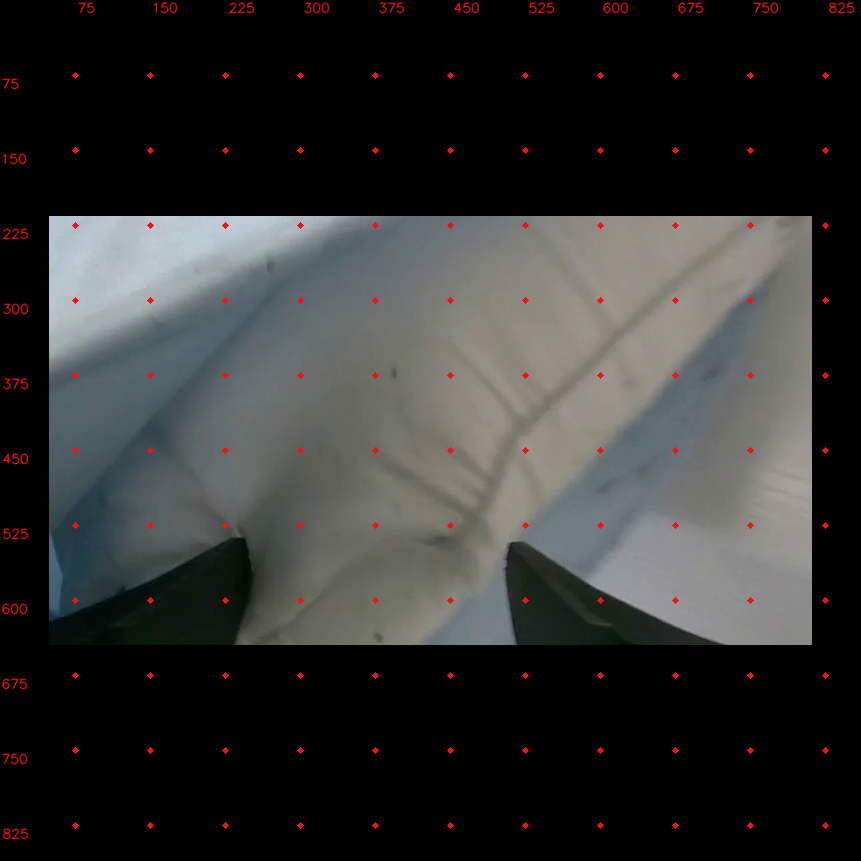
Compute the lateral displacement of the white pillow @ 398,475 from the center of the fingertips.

Right 6 millimetres

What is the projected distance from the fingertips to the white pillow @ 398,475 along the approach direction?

10 millimetres

